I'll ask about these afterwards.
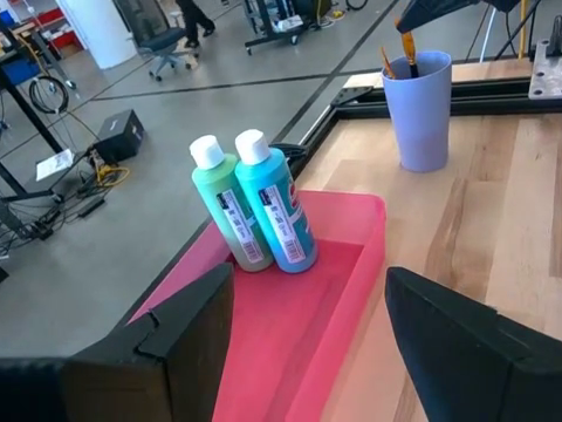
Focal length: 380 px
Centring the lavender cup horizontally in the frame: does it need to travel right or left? left
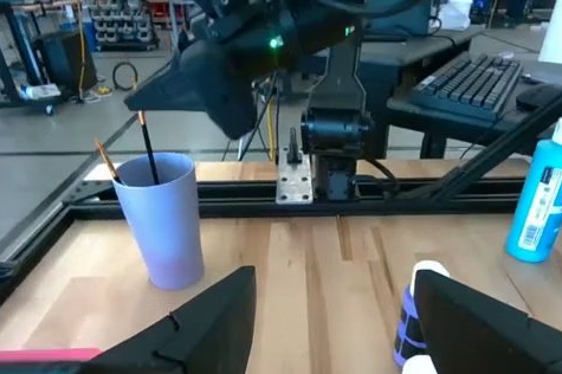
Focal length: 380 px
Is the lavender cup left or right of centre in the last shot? left
